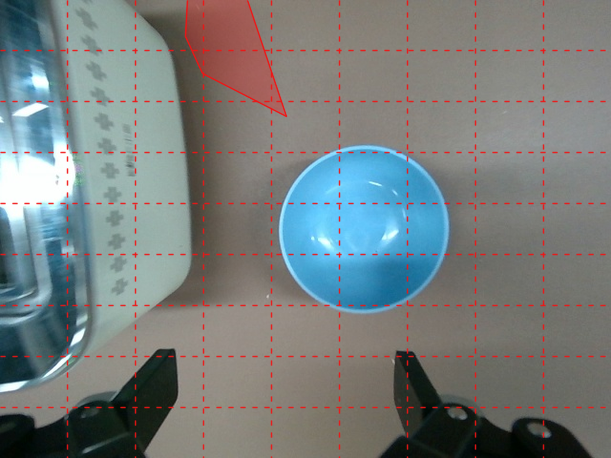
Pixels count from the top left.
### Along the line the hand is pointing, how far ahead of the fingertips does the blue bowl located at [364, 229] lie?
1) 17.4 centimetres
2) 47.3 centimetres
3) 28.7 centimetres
1) 17.4 centimetres

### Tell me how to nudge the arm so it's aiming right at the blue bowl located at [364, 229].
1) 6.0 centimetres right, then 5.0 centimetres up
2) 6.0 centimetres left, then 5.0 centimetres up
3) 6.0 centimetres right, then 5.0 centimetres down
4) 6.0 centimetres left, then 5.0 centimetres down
1) 6.0 centimetres right, then 5.0 centimetres up

